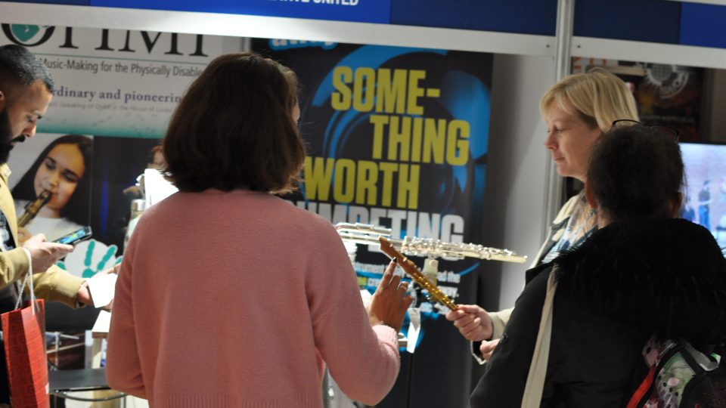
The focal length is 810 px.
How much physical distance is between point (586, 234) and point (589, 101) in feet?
1.92

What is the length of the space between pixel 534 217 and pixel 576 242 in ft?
6.48

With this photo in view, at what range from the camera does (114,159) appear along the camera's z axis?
4789 millimetres

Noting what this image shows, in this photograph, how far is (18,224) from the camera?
4773mm

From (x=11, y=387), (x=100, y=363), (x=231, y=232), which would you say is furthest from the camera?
(x=100, y=363)

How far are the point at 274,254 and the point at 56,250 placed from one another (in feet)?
4.96

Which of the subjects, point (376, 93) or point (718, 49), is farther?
point (376, 93)

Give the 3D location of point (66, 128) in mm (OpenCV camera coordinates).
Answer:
(-1761, -447, 4805)

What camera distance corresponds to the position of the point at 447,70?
4.74m

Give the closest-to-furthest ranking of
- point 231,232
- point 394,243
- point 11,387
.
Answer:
point 231,232 < point 11,387 < point 394,243

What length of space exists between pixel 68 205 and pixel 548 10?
298 cm

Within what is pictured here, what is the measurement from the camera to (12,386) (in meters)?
2.54

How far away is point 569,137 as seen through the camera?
114 inches

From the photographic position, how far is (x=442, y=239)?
4.75 metres

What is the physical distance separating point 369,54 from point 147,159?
146cm

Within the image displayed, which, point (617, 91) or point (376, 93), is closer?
point (617, 91)

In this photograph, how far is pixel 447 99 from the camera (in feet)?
15.5

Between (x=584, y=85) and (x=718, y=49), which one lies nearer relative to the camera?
(x=584, y=85)

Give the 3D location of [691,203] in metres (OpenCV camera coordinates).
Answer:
(2.01, 0.00, 4.94)

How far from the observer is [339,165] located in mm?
4824

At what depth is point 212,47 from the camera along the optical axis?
4836 mm

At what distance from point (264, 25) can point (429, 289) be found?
1490 mm

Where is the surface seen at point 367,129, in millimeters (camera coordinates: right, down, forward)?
(25, -442, 4793)
